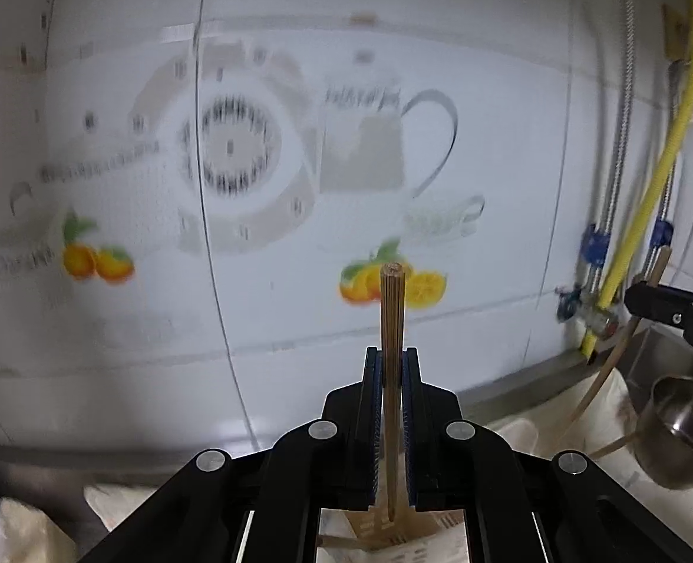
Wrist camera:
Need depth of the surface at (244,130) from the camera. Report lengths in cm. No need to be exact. 22 centimeters.
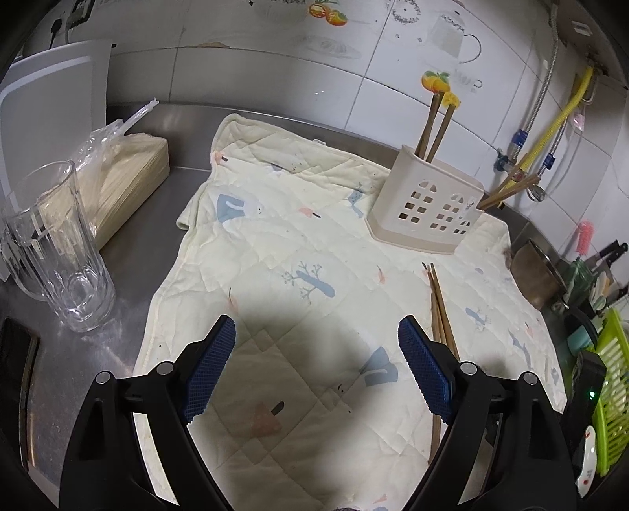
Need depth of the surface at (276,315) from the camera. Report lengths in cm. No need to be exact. 22 centimeters.
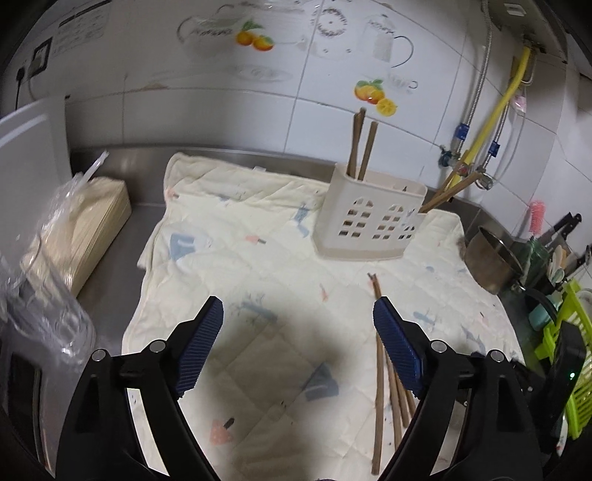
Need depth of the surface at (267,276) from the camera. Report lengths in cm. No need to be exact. 31 centimeters.
